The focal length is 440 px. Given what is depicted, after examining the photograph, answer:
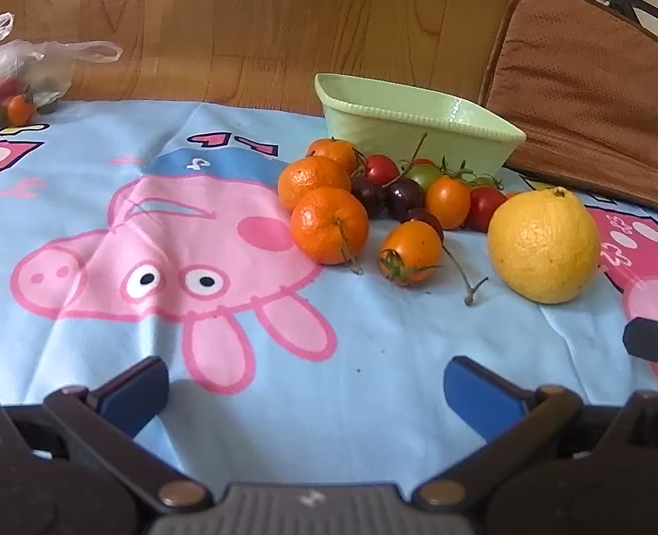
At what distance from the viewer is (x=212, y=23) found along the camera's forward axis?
0.443m

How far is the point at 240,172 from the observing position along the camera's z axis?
29.7cm

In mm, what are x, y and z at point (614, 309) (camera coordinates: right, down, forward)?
(176, 27, 230)

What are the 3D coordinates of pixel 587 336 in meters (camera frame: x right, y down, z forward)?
(0.138, 0.037, 0.206)

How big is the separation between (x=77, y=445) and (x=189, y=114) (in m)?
0.388

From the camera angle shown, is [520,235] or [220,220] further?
[220,220]

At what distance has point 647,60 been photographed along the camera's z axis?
45.1 centimetres

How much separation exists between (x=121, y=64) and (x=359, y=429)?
498mm

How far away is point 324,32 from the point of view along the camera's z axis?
18.13 inches

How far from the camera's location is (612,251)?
296 millimetres

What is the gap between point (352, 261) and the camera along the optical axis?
222 mm

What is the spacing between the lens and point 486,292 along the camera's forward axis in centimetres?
22.6

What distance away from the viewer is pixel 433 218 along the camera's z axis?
24.1 cm

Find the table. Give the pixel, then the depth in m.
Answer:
(5, 326), 0.149 m

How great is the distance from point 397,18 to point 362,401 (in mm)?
454

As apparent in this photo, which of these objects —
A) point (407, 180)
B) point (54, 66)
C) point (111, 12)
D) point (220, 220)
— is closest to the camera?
point (220, 220)

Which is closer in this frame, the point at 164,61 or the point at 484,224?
the point at 484,224

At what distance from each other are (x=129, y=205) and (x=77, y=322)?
0.098 m
